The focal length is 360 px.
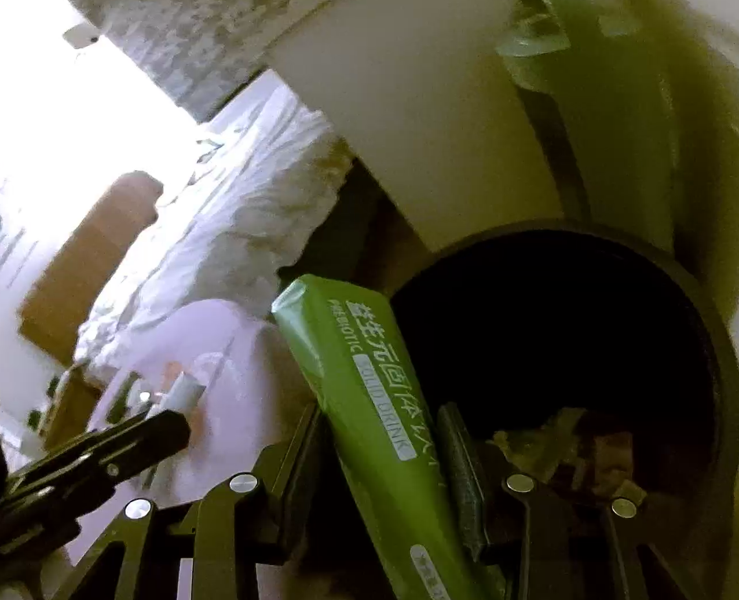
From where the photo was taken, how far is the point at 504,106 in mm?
477

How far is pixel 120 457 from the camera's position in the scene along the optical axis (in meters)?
0.109

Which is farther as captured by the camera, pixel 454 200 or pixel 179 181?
pixel 179 181

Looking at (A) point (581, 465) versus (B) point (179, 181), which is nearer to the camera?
(A) point (581, 465)

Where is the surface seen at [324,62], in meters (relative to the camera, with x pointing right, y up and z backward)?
(-0.076, 0.395, -0.496)

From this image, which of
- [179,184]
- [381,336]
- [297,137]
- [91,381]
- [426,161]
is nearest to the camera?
[381,336]

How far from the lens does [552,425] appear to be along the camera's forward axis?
37.0 centimetres

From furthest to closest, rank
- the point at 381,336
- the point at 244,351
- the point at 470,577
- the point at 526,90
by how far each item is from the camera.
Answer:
1. the point at 526,90
2. the point at 244,351
3. the point at 381,336
4. the point at 470,577

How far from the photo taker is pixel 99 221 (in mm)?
2117

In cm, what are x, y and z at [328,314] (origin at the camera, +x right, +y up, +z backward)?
(-1.4, -0.5, -12.4)

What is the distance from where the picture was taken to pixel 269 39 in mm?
464

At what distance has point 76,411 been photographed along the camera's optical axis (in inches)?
61.32

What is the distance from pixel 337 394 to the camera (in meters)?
0.111

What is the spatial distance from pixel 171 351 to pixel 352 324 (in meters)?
0.317

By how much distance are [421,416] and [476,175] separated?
1.946 ft

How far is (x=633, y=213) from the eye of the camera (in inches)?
14.59

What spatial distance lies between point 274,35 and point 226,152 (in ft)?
5.711

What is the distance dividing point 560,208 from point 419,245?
1.798 ft

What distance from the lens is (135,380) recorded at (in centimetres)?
37.4

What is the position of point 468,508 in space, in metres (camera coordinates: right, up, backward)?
(0.025, -0.053, -0.077)

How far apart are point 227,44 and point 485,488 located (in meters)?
2.237

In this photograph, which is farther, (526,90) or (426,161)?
(426,161)

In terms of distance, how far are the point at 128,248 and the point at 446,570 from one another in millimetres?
2927
